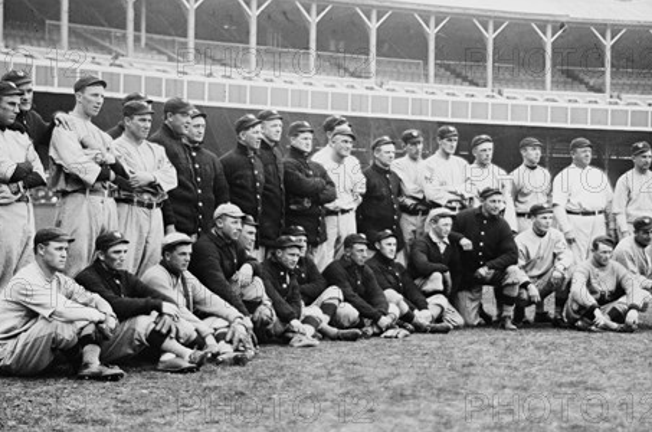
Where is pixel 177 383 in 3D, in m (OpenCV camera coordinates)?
(-1.00, 1.13, 6.04)

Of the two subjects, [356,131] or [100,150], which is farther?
[356,131]

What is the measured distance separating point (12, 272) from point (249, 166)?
8.51 feet

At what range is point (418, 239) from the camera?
9603 millimetres

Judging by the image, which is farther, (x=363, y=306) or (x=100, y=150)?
(x=363, y=306)

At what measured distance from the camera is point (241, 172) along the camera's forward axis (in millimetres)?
8469

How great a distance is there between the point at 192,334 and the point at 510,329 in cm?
380

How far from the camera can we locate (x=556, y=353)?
730cm

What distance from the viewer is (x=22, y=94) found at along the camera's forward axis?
22.8ft

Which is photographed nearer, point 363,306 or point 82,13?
point 363,306

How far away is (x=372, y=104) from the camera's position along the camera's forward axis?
2870 centimetres

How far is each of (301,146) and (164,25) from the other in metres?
24.3

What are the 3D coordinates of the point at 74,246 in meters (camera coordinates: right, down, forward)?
(-1.98, 0.24, 7.01)

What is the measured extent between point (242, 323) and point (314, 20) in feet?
74.9

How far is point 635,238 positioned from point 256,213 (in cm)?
415

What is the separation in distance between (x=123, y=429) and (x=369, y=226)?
5.23 m

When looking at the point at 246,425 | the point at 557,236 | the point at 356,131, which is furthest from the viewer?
the point at 356,131

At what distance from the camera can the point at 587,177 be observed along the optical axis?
34.8ft

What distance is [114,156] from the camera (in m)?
7.24

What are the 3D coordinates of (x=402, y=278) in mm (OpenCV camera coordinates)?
(782, 642, 9180)

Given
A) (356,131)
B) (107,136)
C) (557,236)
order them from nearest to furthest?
1. (107,136)
2. (557,236)
3. (356,131)

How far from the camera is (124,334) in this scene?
6.48 m

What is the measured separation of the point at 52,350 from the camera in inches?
243
